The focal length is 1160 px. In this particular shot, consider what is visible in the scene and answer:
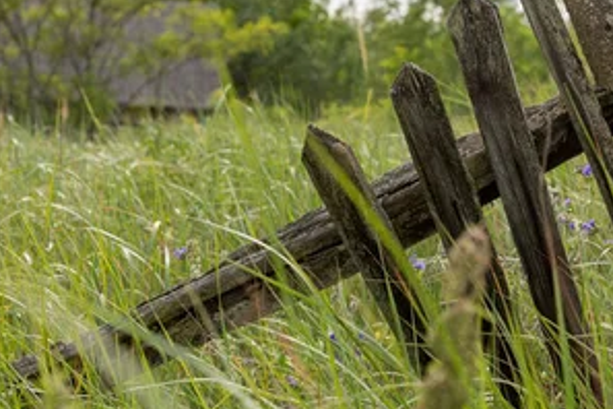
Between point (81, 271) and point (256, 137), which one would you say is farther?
point (256, 137)

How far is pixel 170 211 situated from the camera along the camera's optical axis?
4433mm

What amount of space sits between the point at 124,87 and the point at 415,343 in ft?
84.8

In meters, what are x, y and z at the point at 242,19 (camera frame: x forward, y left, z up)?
(28.17, 1.57, 4.53)

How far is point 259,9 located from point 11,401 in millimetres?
25921

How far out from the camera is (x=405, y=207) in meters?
2.46

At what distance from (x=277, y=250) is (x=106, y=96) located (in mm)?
18368

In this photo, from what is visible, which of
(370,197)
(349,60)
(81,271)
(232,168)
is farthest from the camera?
(349,60)

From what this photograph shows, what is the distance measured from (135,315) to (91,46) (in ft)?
62.4

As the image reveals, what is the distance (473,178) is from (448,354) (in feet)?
4.73

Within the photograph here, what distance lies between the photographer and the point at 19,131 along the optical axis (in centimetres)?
711

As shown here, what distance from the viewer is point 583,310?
2550mm

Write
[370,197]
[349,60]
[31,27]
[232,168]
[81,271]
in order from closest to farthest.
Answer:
[370,197], [81,271], [232,168], [31,27], [349,60]

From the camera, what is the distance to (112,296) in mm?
3470

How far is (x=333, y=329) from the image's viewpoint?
2615 mm

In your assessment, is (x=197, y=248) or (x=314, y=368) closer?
(x=314, y=368)

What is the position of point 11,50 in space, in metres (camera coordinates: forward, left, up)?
(21.44, 5.47, 2.85)

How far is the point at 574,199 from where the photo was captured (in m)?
3.70

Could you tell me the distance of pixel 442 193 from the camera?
2.34 metres

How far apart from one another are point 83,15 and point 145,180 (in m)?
16.8

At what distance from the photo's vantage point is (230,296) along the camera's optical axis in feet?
8.46

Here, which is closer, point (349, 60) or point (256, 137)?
point (256, 137)

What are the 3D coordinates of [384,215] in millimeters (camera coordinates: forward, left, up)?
(2410, -163, -23)
